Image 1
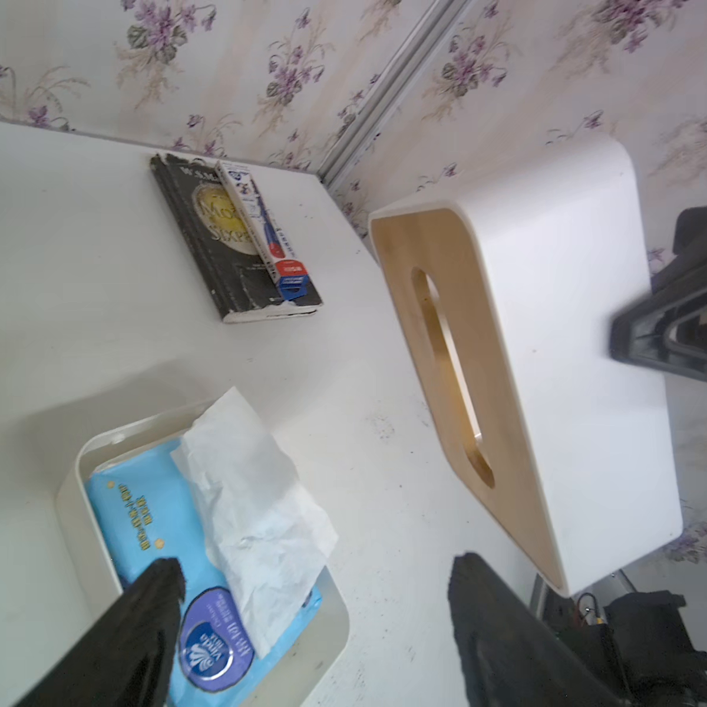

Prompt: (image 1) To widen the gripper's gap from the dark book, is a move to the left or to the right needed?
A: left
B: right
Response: B: right

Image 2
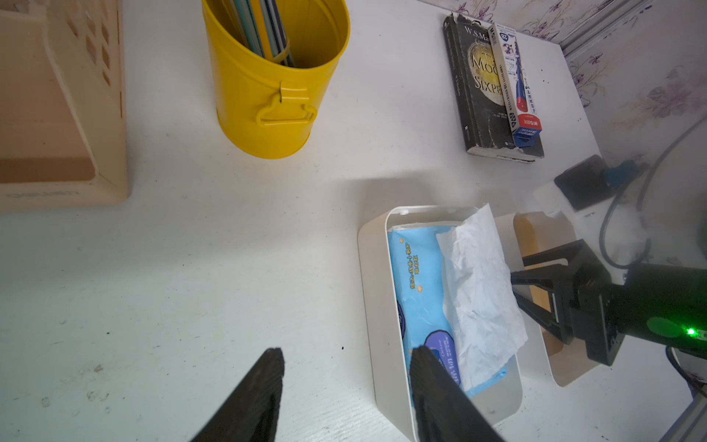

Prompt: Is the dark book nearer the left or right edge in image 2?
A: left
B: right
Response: B: right

